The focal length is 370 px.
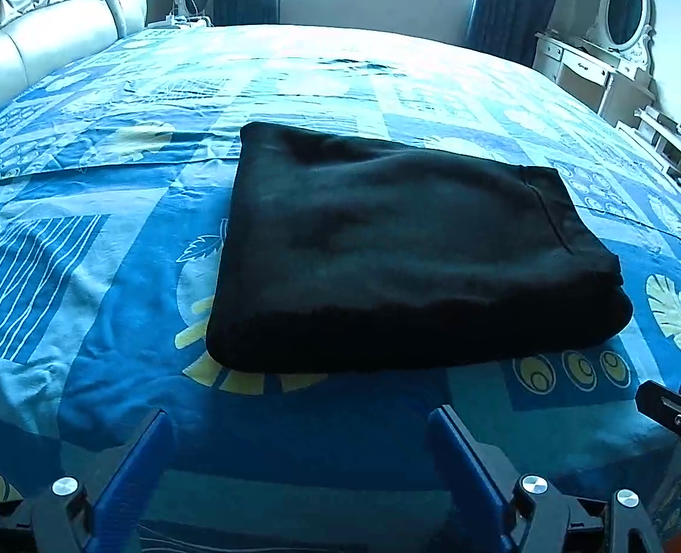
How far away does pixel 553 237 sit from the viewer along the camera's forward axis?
24.4 cm

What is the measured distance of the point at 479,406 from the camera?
18.9 centimetres

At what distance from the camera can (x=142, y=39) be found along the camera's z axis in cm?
107.8

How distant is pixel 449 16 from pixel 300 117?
296.1cm

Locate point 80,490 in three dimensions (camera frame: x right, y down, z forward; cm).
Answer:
(-5.6, 4.6, 5.4)

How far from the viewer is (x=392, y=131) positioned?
44.8 cm

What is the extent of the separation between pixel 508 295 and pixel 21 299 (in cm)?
33.3

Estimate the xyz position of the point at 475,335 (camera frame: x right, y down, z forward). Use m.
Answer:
(0.074, 0.030, 0.188)

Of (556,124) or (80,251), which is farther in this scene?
(556,124)

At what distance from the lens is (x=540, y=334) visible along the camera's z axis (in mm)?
206

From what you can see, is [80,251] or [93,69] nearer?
[80,251]

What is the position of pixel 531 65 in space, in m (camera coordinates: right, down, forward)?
(1.722, -1.889, 2.510)

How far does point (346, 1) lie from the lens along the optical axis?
2347 millimetres

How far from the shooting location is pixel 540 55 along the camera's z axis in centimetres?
232.6

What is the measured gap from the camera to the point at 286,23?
2.45 metres

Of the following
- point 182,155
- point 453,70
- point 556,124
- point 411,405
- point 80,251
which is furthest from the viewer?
point 453,70

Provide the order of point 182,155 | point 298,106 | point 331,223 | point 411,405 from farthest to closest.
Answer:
point 298,106
point 182,155
point 331,223
point 411,405

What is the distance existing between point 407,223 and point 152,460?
0.19 metres

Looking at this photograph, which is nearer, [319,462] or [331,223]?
[319,462]

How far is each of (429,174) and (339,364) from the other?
6.39 inches

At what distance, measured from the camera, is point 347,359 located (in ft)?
0.59

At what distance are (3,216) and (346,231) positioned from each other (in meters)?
0.38

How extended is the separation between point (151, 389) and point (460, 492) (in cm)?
16.0
